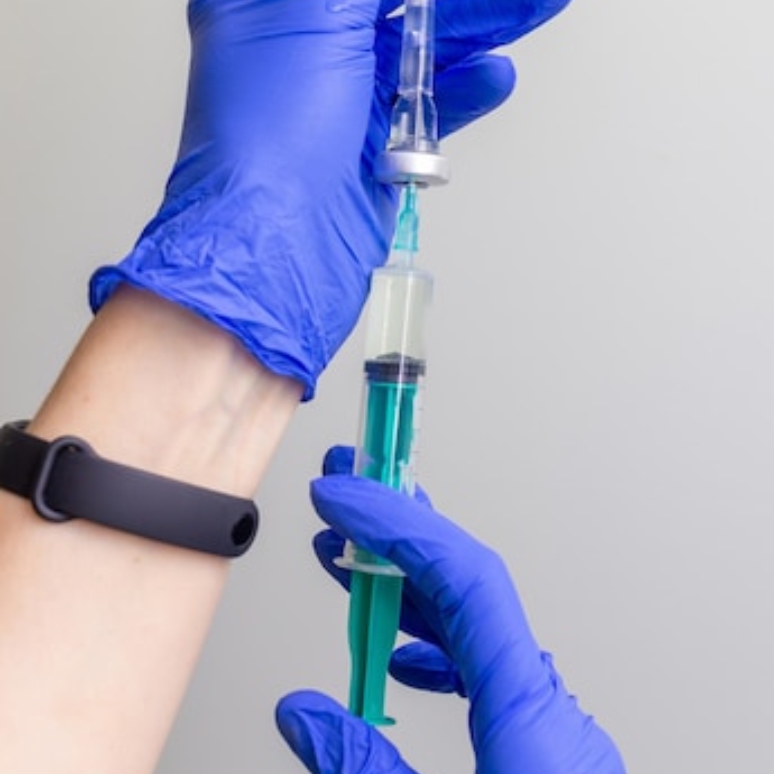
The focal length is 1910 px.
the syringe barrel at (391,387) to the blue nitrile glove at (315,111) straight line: 0.08 metres
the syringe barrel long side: 0.08 metres
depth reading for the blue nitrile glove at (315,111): 0.50 metres
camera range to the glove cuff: 0.46 metres
